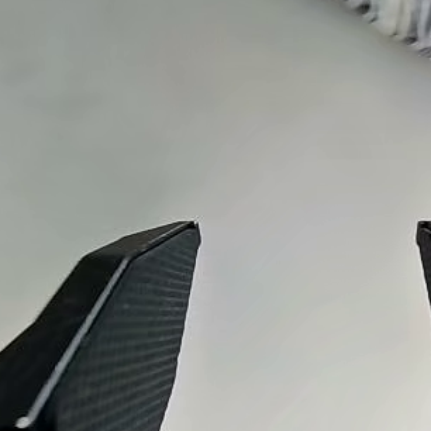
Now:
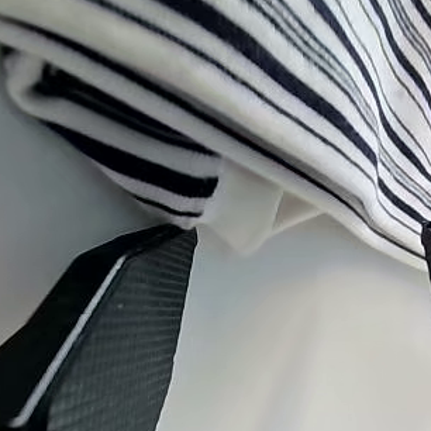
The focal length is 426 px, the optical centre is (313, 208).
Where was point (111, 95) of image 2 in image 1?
moved
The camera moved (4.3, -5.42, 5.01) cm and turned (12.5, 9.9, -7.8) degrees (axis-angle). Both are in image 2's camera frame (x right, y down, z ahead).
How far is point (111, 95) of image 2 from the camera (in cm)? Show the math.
Match in image 1: it moved, so can't triangulate
Depth by eye ≈ 6.7 cm
